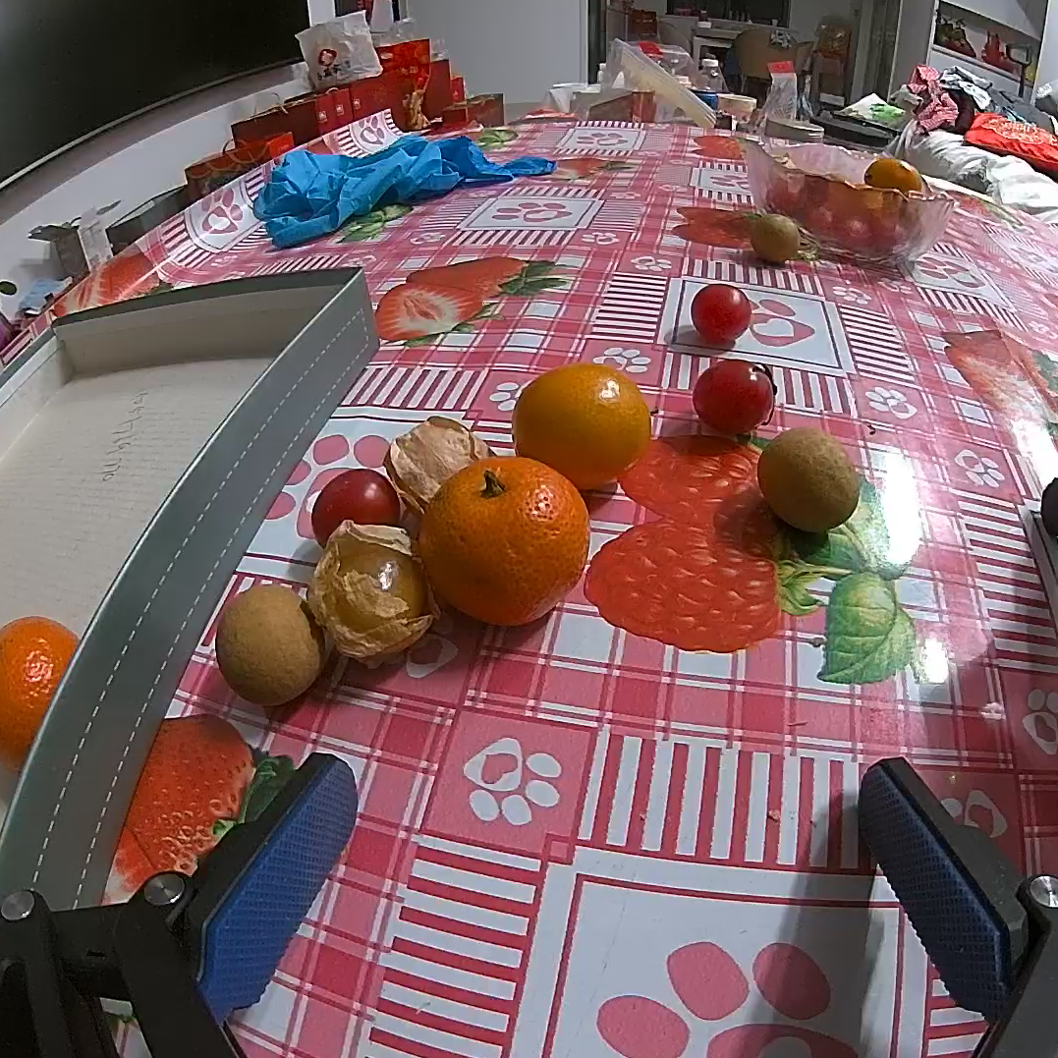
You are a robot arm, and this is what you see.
Check whether the mandarin seen at (504, 533) measures more than 0.8 inches from side to side. (yes/no)
yes
Which has the larger depth value, the mandarin seen at (504, 533) or the brown fruit seen at (809, 485)?
the brown fruit
Quick one: depth of the tray seen at (100, 494)?
roughly 6.3 inches
